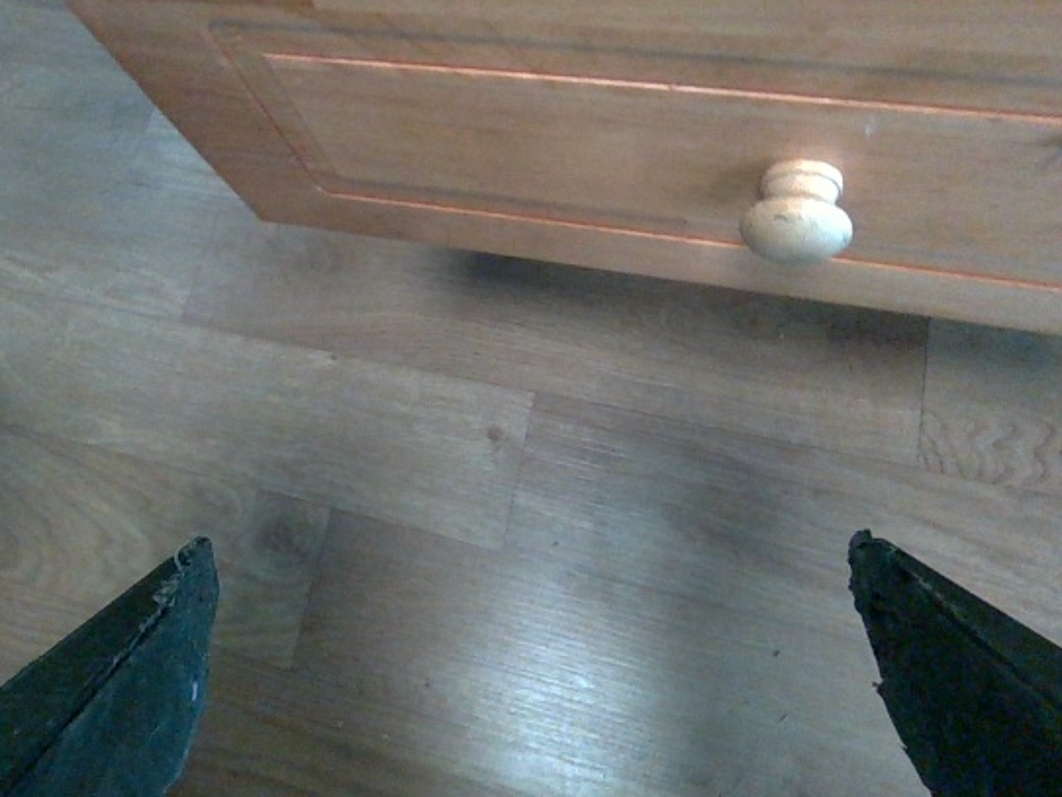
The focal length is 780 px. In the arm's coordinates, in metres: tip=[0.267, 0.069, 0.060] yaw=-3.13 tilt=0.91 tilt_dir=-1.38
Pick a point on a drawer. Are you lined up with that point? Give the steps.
Drawer: pixel (573, 138)
Going straight down, the gripper lands at: (610, 659)
Gap right in the picture ~ 0.006 m (measured in the arm's xy plane; from this camera angle, the point appears left of the landing spot)
Gap up in the picture ~ 0.113 m
Picture right, in the arm's axes = (cos(yaw), sin(yaw)) = (cos(-3.13), sin(-3.13)) = (-1.000, -0.012)
Picture up, in the arm's axes = (-sin(yaw), cos(yaw)) = (0.012, -1.000)
Move = gap right * picture right + gap up * picture up = 0.006 * (-1.000, -0.012) + 0.113 * (0.012, -1.000) = (-0.005, -0.113) m
New position = tip + move = (0.267, 0.069) + (-0.005, -0.113) = (0.262, -0.044) m
Distance to move = sqrt((-0.005)**2 + (-0.113)**2) = 0.113 m
Lined up (within 0.02 m)? 0.113 >= 0.02, so no
